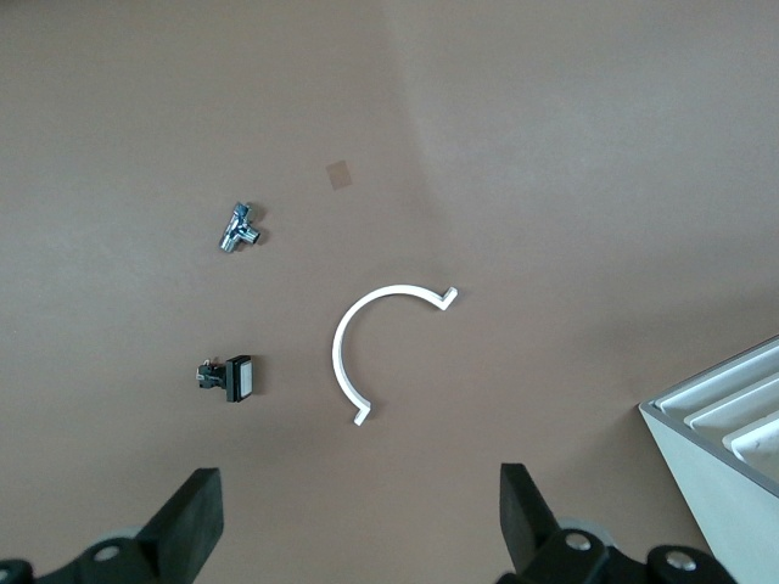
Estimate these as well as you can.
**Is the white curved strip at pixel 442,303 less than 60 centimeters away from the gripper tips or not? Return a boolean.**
True

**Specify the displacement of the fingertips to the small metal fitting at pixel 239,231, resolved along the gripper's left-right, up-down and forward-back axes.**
17.0 centimeters to the left; 10.4 centimeters up; 39.4 centimeters forward.

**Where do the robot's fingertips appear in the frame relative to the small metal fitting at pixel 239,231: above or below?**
Below.

